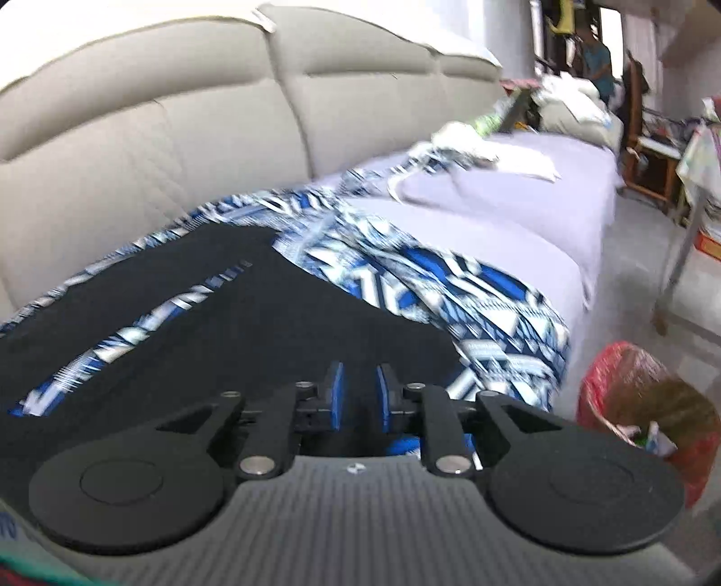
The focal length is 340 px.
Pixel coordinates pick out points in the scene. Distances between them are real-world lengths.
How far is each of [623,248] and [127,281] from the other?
6.135 feet

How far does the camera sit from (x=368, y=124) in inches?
29.60

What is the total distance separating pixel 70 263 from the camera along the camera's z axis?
37.4 cm

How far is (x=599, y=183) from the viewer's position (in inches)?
25.11

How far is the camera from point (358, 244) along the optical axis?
344 millimetres

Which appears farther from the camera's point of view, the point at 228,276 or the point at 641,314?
the point at 641,314

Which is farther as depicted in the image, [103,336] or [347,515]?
[103,336]

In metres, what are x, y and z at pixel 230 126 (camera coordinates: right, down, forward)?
(-0.229, -0.299, 0.524)

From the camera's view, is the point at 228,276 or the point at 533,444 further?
the point at 228,276

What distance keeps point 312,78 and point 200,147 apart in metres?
0.336

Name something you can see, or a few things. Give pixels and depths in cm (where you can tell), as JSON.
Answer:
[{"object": "pants", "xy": [189, 316], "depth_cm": 24.9}, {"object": "red bag", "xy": [645, 406]}]

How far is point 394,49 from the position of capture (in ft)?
2.597

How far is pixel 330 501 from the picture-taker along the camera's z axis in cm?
4.8

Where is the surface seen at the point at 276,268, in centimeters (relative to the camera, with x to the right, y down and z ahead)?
(-7.3, -2.1, 29.7)

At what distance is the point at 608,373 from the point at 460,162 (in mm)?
481

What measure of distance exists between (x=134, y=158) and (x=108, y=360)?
366mm

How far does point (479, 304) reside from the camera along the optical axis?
273mm

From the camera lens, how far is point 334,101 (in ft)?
2.253
